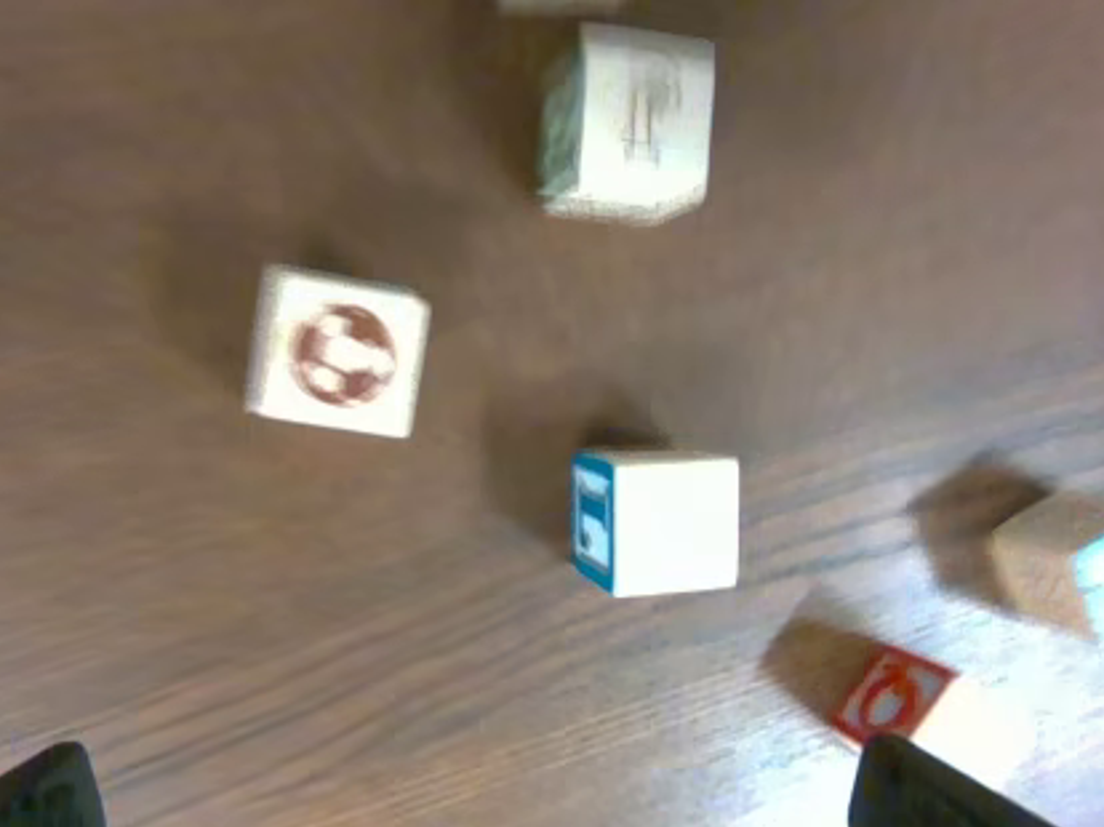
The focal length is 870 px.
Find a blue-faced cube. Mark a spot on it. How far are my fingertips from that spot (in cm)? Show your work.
Where the fingertips would meet: at (473, 788), depth ≈ 9.5 cm
Blue-faced cube: at (654, 524), depth ≈ 19.9 cm
Forward = object depth − fingertip depth = 19.9 − 9.5 = 10.4 cm
Right of the fingertips ≈ 4.1 cm
Down from the fingertips ≈ -2.4 cm
Total distance = √(forward² + right² + down²) = √(10.4² + 4.1² + (-2.4)²) = 11.4 cm
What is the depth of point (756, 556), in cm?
23.9
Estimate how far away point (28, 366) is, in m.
0.196
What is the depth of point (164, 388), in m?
0.203
